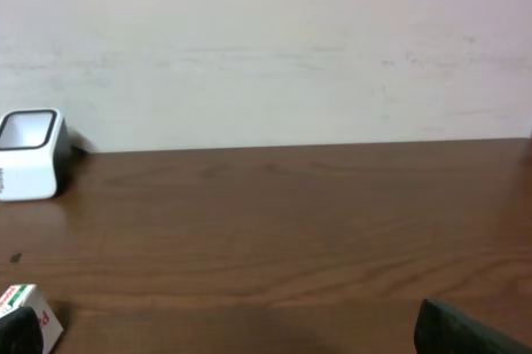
Q: Would the box seen at <22, 295> get closer to the centre if the camera's view shifted right?
A: No.
Q: Suppose two copies of the box seen at <22, 295> slid sideways at the same speed in opposite directions. Which way, left or right, is the one that exits the photo last going?
A: Right.
